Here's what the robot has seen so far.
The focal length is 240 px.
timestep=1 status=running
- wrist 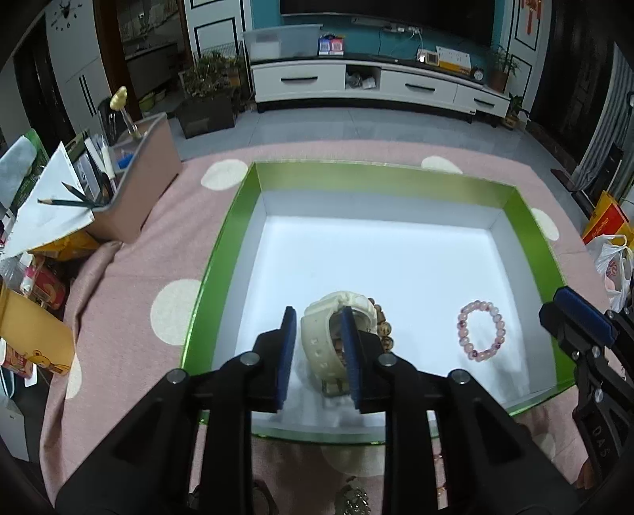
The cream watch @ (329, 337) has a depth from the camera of 0.125 metres.
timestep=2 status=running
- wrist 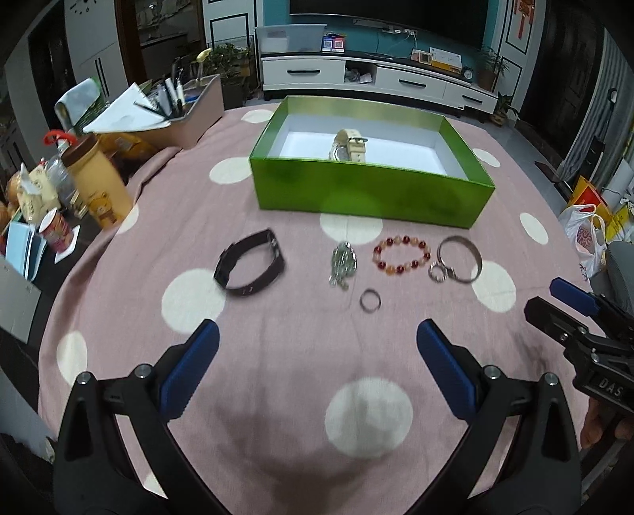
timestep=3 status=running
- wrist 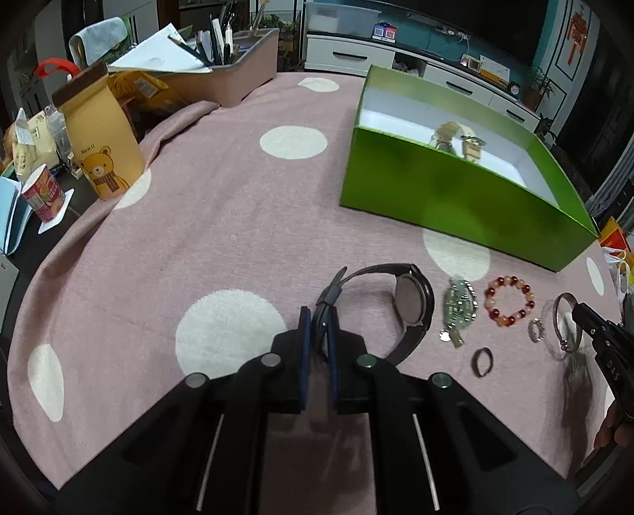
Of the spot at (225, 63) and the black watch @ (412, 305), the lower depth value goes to the black watch @ (412, 305).
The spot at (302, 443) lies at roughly 0.103 metres from the camera.
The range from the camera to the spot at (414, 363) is 0.132 metres.
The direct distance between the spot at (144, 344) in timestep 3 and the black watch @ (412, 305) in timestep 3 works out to 0.169 metres.
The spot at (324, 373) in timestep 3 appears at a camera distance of 0.127 metres.
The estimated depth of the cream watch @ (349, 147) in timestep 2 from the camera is 0.277 metres.
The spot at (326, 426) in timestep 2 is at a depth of 0.153 metres.
